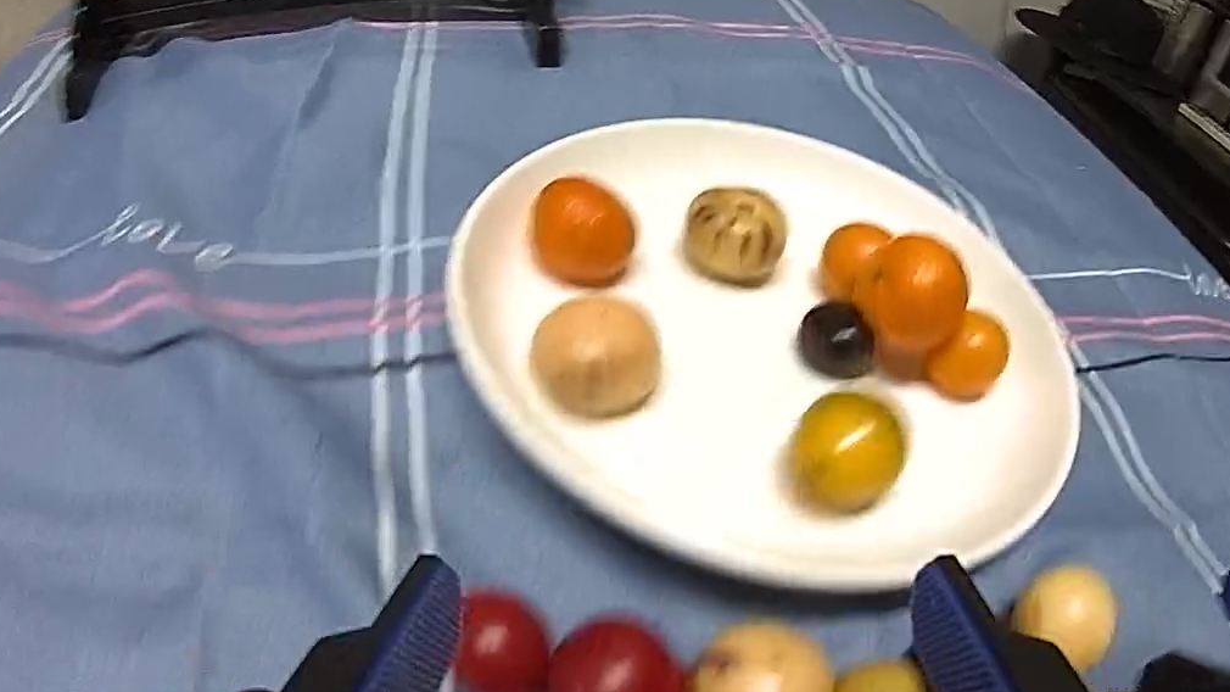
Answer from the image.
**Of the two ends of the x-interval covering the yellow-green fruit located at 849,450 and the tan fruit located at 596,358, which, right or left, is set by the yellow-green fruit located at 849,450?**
Right.

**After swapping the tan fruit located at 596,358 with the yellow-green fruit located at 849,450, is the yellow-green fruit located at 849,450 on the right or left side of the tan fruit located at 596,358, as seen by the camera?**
Left.

